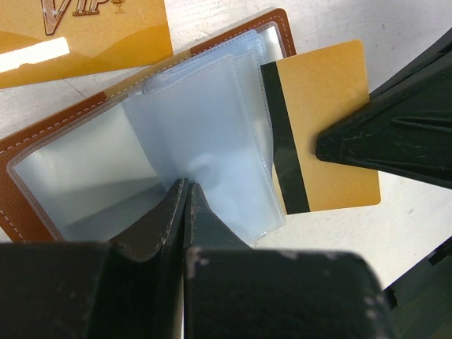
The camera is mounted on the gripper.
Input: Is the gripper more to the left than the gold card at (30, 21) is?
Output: nope
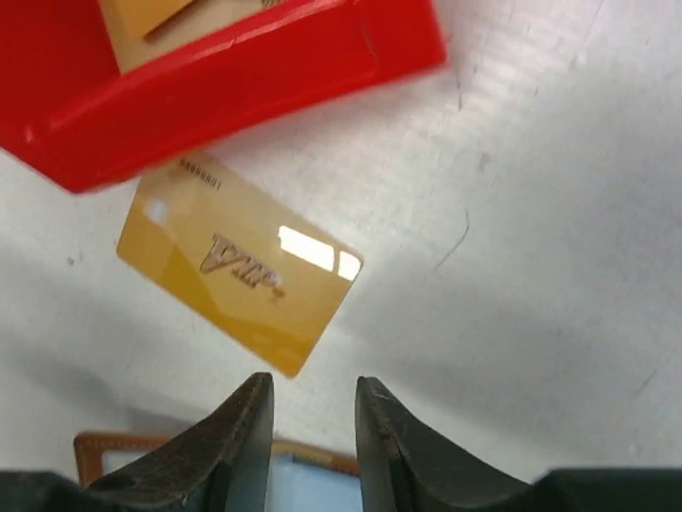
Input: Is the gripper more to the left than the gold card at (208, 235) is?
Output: nope
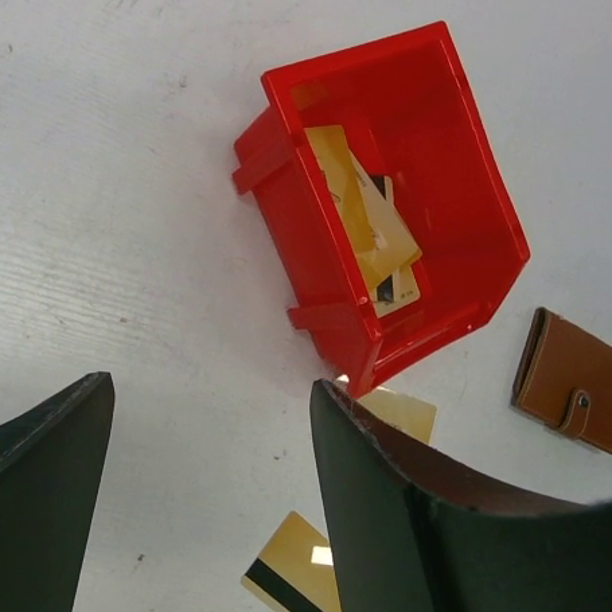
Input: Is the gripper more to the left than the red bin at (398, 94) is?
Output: yep
